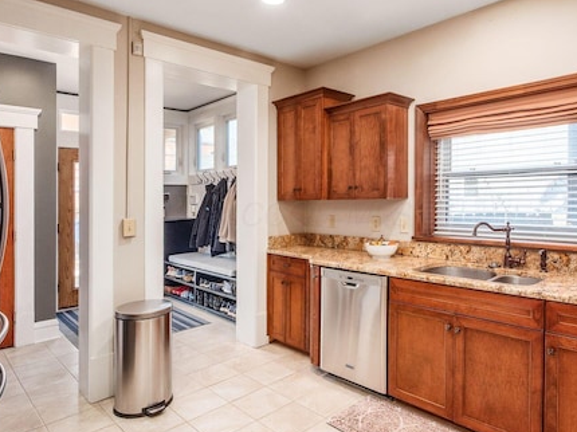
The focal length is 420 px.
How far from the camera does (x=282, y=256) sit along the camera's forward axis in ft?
12.3

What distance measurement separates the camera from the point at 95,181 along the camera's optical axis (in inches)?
117

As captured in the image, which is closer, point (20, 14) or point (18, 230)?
point (20, 14)

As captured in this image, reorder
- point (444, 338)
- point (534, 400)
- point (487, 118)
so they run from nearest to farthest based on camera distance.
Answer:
point (534, 400) < point (444, 338) < point (487, 118)

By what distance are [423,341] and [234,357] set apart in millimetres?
1775

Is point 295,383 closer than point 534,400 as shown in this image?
No

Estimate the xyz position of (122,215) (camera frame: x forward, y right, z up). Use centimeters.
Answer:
(311, -117, 1)

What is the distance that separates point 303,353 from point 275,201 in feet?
4.64

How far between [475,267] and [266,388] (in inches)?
67.8

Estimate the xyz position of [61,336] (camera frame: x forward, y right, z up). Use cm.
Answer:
(442, -225, -120)

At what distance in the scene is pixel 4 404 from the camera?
9.71 feet

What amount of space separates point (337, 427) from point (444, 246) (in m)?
1.47

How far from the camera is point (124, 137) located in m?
3.09

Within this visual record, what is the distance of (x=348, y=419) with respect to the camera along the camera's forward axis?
257 centimetres

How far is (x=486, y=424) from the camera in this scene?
7.22ft

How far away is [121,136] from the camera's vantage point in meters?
3.08

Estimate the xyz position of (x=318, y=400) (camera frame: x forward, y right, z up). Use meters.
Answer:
(2.84, 0.21, -1.25)

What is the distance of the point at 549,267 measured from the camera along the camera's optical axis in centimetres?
248

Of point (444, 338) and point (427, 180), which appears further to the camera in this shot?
point (427, 180)

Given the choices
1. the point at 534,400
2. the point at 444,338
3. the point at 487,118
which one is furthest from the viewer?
the point at 487,118

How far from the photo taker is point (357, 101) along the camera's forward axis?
3.34m

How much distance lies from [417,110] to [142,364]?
2.66 metres

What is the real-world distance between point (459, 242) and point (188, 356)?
2453mm
